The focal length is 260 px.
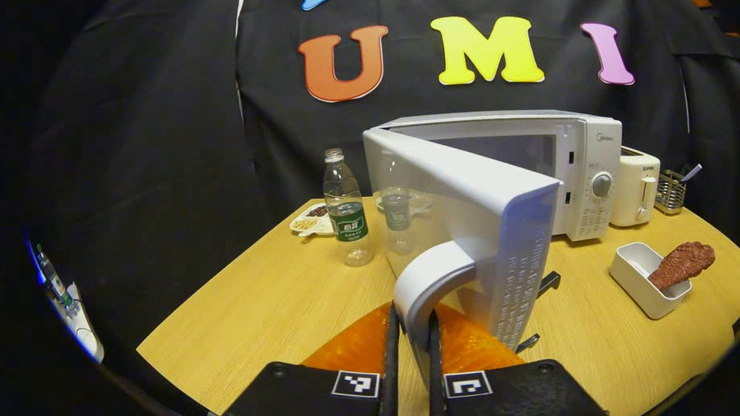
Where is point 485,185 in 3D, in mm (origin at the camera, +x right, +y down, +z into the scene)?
(46, -10, 96)

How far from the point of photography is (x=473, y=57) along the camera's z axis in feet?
2.029

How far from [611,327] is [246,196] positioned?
995 millimetres

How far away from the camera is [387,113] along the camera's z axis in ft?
2.403

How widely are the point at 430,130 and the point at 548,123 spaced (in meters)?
0.175

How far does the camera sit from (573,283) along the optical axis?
0.263 metres

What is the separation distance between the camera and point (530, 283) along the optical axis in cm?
10.4

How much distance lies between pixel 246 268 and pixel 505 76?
89.2 cm

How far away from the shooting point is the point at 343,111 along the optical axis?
751 millimetres

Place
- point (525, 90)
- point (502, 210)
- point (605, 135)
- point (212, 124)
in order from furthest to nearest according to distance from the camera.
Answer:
point (212, 124) > point (525, 90) > point (605, 135) > point (502, 210)

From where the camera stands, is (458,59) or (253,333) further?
(458,59)

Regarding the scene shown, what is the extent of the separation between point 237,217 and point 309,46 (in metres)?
0.696

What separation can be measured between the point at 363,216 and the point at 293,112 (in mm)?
571

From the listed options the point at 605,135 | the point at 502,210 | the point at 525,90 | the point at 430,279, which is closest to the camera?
the point at 502,210

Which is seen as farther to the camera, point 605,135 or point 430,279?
point 605,135

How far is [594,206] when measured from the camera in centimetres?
29.3

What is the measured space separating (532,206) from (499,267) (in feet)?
0.104

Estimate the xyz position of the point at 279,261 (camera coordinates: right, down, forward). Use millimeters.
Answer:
(-180, 118, 478)

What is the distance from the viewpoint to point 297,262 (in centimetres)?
46.8

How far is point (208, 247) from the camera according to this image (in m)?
0.748

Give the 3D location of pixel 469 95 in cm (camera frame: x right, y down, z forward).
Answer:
(28.8, -38.6, 66.6)

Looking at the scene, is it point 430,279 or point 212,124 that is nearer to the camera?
point 430,279

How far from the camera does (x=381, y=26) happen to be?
63.5 centimetres
